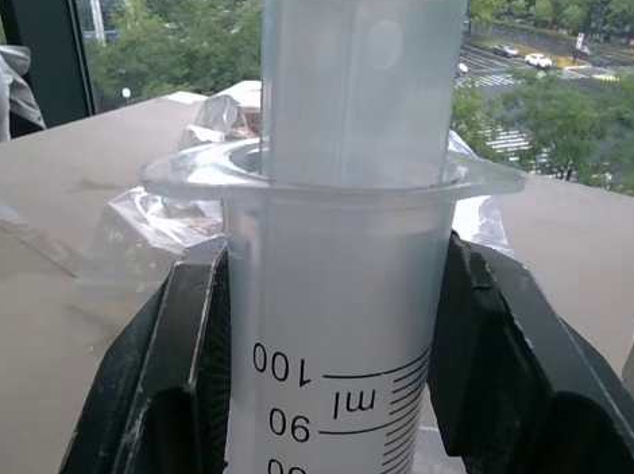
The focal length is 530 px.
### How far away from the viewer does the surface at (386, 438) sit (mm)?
about 88 millimetres

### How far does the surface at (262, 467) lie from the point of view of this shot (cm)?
about 8.9 centimetres

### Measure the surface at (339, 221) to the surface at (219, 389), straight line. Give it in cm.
about 2.9 centimetres

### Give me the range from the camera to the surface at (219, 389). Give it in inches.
about 2.9 inches

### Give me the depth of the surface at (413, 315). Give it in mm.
about 83 millimetres

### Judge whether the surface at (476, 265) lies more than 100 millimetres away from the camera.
no

